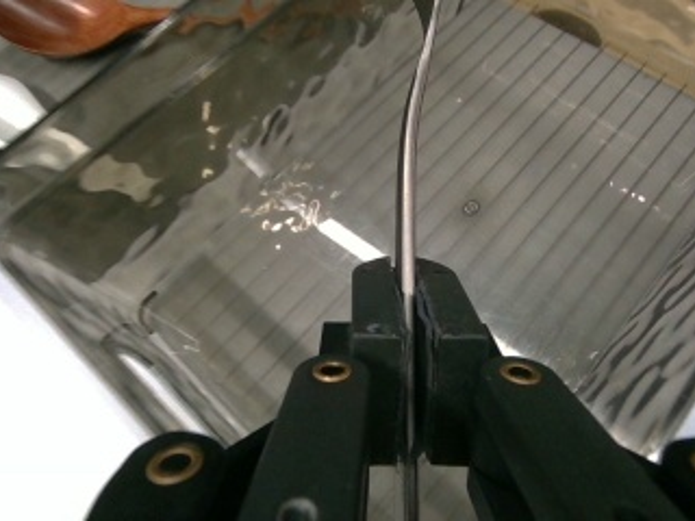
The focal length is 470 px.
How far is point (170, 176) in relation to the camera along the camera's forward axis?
0.16 m

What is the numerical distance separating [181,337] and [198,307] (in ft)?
0.05

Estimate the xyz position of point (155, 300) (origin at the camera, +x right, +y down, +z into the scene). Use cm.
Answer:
(-8.0, 1.7, 19.7)

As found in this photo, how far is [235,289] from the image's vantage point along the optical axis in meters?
0.20

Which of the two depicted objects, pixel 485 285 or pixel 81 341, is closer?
pixel 81 341

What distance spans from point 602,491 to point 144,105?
0.17m

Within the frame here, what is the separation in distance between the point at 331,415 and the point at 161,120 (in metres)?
0.12

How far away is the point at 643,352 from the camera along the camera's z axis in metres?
0.14

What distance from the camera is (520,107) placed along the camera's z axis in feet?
0.72

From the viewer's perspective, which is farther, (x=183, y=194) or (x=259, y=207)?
(x=259, y=207)

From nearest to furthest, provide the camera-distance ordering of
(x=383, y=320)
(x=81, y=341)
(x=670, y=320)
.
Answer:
(x=383, y=320), (x=81, y=341), (x=670, y=320)

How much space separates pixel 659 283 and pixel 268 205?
163 mm

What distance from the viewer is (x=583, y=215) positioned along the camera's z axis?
200mm

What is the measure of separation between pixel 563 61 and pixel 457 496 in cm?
20.3

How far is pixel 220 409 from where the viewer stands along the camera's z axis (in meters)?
0.18

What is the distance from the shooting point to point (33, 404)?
18.5 centimetres

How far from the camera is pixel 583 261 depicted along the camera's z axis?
19.3 cm

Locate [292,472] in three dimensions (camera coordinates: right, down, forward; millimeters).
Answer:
(-6, 23, 52)

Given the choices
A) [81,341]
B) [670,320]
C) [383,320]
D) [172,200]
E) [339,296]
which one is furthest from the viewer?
[339,296]

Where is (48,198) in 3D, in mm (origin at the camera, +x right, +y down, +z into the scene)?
(-82, -17, 129)

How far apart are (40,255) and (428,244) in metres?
0.14

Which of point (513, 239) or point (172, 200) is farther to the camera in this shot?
point (513, 239)

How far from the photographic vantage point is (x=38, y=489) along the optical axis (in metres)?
0.17
